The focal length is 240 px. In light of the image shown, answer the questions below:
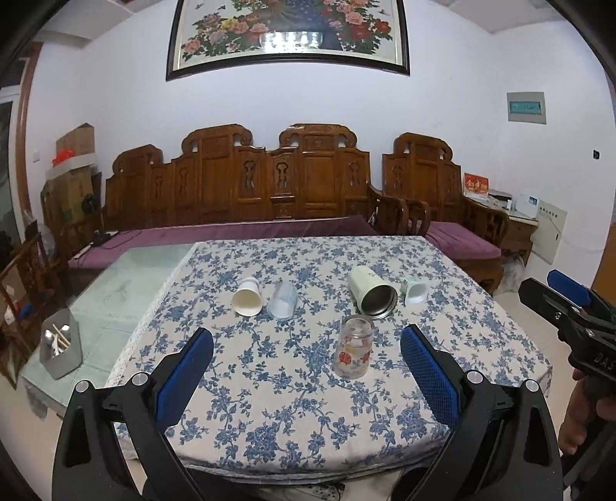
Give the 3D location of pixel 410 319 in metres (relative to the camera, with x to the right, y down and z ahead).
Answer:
(0.243, 0.135, 0.510)

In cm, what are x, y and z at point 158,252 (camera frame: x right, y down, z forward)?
(-62.1, -4.1, 84.3)

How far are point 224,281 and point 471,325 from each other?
68.0cm

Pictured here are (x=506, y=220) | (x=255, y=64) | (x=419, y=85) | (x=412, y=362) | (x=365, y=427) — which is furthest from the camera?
(x=419, y=85)

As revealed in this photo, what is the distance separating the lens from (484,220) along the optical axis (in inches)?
51.44

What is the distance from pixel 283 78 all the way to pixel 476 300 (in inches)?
65.62

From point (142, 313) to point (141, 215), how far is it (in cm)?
136.9

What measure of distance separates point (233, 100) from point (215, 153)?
0.413 meters

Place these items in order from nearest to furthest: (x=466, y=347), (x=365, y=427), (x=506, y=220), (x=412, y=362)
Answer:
(x=412, y=362) < (x=365, y=427) < (x=466, y=347) < (x=506, y=220)

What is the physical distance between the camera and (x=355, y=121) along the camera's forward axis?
4.644 ft

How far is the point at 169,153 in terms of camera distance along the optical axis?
1.406 meters

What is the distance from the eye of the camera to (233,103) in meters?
1.310

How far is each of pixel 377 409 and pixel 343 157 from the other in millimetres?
1511

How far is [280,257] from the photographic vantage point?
2.608 ft

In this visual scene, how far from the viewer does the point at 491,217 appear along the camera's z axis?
1229 millimetres

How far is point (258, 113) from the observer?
1.362m

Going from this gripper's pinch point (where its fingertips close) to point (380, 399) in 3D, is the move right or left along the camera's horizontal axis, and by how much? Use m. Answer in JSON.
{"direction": "right", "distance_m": 0.121}

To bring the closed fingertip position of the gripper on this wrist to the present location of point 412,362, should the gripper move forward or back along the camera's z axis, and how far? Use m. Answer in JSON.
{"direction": "back", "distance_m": 0.033}

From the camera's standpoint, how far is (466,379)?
0.064m

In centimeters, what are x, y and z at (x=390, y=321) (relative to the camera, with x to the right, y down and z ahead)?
(19.1, 13.6, 50.9)

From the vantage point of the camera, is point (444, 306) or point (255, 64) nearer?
point (444, 306)

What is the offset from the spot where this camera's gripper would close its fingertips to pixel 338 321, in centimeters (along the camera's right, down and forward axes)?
(6.9, 9.9, 38.4)

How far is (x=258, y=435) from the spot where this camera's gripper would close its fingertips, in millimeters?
272

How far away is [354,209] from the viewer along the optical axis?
1.570 metres

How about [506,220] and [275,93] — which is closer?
[506,220]

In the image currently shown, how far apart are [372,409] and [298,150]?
1512mm

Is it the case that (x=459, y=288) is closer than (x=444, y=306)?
No
